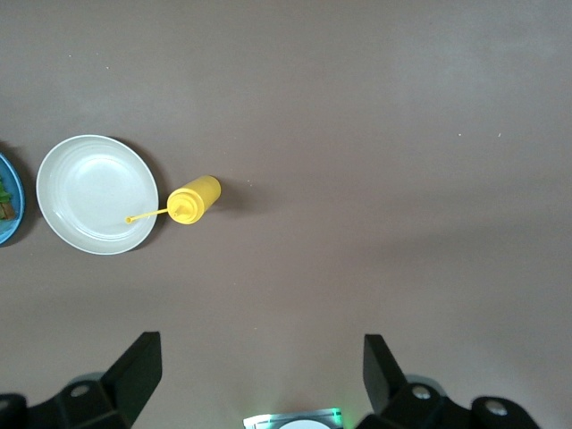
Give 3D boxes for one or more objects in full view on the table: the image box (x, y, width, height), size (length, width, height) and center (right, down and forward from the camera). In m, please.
- yellow squeeze bottle: [125, 175, 96, 49], [0.099, 0.046, 0.159], [-0.147, -0.016, 0.507] m
- white plate: [37, 135, 121, 120], [0.194, 0.191, 0.022], [-0.310, -0.030, 0.576] m

